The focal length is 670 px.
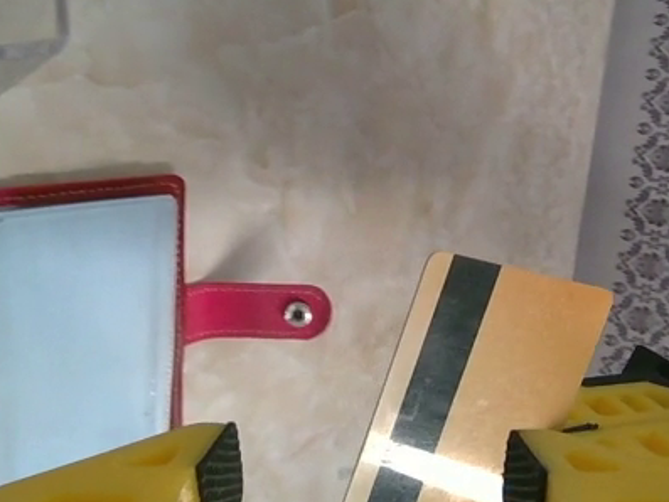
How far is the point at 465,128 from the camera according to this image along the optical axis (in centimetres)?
41.6

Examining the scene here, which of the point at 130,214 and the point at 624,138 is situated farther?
the point at 624,138

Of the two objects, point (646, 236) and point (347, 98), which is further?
point (646, 236)

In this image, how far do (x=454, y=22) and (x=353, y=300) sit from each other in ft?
0.568

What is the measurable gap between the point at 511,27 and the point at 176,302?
0.335m

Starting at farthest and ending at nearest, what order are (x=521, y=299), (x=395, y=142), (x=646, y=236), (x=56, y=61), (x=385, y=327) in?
1. (x=646, y=236)
2. (x=385, y=327)
3. (x=395, y=142)
4. (x=56, y=61)
5. (x=521, y=299)

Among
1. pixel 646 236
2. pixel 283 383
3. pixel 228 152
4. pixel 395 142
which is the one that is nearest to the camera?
pixel 228 152

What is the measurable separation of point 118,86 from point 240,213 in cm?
7.1

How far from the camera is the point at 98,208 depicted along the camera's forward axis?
19.1cm

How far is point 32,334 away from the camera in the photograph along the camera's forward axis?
18.3cm

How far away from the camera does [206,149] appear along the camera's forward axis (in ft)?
0.769

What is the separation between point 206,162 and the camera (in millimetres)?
236

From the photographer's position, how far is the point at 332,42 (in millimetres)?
284

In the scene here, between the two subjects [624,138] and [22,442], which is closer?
[22,442]

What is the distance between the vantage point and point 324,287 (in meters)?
0.313

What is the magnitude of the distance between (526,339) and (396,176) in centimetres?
21.0

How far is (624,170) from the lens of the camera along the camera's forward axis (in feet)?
2.351

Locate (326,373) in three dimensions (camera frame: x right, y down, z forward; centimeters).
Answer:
(-0.4, 5.9, 32.6)

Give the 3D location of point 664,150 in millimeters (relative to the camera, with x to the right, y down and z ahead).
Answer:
(358, -108, 694)

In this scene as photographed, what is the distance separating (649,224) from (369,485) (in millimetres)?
656

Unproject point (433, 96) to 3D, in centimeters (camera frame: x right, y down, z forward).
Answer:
(5.7, -8.8, 37.2)

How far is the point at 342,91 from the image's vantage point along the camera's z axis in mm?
297

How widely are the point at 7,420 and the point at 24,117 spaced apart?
81 millimetres
